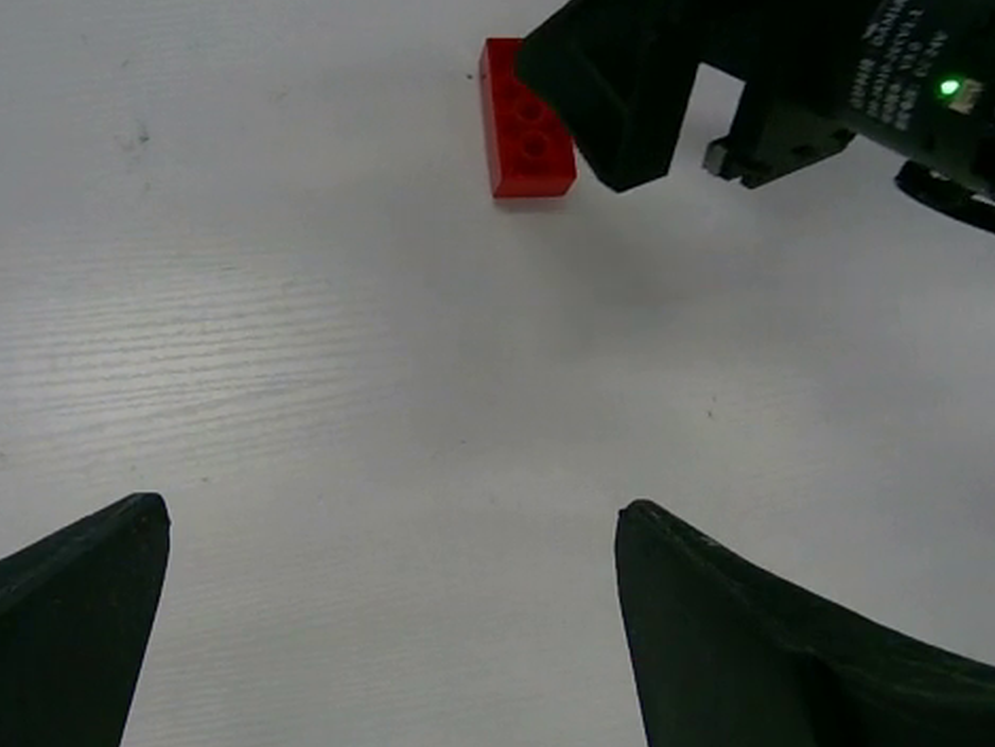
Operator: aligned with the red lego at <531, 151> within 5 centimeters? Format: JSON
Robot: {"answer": false}
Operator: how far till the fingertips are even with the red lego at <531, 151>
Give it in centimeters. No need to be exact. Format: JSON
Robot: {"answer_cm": 22}
